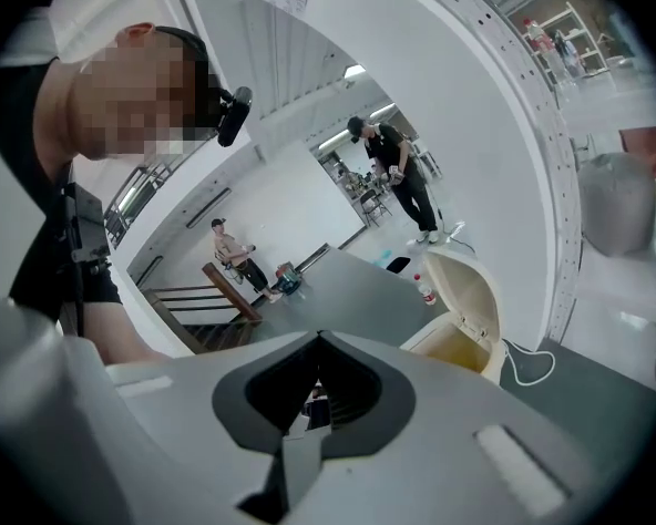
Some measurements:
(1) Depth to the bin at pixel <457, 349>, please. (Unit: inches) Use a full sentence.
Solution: The depth of the bin at pixel <457, 349> is 12.8 inches.
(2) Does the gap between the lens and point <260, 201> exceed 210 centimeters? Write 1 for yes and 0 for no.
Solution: 1
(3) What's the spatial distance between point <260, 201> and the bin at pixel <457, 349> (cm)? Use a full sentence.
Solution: A string stretched from point <260, 201> to the bin at pixel <457, 349> would measure 383.7 centimeters.
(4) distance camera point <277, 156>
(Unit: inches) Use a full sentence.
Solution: The depth of point <277, 156> is 128.6 inches.
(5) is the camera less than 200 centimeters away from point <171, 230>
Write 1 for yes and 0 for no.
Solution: 0
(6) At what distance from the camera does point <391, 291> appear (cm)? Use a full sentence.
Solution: From where the picture was taken, point <391, 291> is about 125.3 centimeters away.
